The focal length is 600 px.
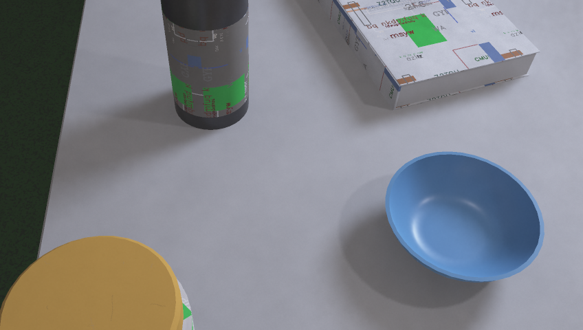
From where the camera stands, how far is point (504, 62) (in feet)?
1.81

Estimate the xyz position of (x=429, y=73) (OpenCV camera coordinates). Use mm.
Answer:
(121, -80, 528)

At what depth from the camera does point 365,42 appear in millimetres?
557

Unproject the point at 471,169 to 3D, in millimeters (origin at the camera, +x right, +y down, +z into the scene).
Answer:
(140, 3, 468)

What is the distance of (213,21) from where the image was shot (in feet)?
1.41

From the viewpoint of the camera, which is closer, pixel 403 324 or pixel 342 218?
pixel 403 324

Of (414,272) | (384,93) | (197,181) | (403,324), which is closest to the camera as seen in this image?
(403,324)

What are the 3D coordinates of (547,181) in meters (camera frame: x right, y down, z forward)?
(0.211, 0.014, 0.494)

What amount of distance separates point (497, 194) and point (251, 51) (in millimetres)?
266

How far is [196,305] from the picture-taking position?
408 mm

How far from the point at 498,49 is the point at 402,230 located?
0.22 m

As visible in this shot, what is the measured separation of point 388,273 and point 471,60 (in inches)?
8.84

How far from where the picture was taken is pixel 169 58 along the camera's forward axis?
47.7 cm

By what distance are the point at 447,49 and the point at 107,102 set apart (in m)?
0.31

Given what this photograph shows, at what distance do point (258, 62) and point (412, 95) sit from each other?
5.80 inches

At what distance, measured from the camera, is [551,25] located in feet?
2.08

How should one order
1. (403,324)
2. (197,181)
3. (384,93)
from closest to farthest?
1. (403,324)
2. (197,181)
3. (384,93)

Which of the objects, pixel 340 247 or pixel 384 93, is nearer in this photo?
pixel 340 247

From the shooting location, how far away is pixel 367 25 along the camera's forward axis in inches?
22.35

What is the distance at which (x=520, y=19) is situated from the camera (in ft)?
2.09

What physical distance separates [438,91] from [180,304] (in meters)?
0.37

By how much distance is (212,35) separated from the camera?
0.44m

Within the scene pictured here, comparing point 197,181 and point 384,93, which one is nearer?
point 197,181
